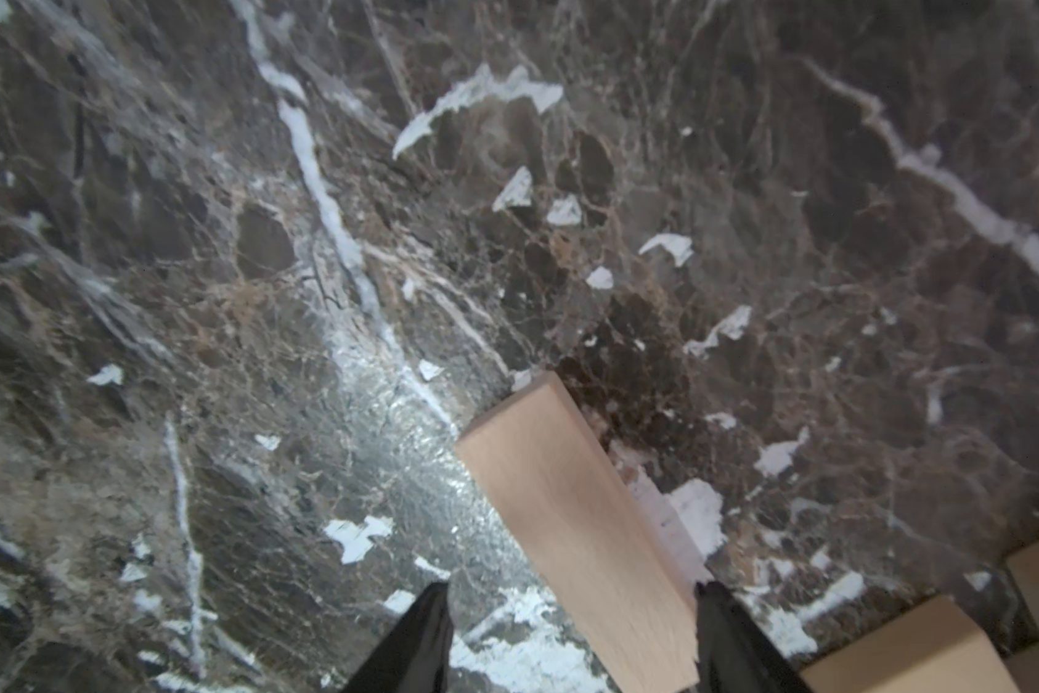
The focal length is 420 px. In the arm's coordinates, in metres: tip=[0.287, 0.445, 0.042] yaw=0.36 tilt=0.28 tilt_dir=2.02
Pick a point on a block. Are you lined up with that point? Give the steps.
Block: pixel (529, 451)
Going straight down, the gripper lands at: (575, 570)
Gap right in the picture ≈ -0.012 m
Gap up in the picture ≈ 0.030 m
Picture right, in the arm's axes = (cos(yaw), sin(yaw)) = (cos(0.36), sin(0.36)) = (0.936, 0.352)
Picture up, in the arm's axes = (-sin(yaw), cos(yaw)) = (-0.352, 0.936)
Move = gap right * picture right + gap up * picture up = -0.012 * (0.936, 0.352) + 0.030 * (-0.352, 0.936) = (-0.022, 0.024) m
Goal = tip + move = (0.287, 0.445) + (-0.022, 0.024) = (0.265, 0.469) m
Length of the move = sqrt((-0.022)^2 + 0.024^2) = 0.033 m
Lined up (within 0.02 m)? 0.033 >= 0.02, so no
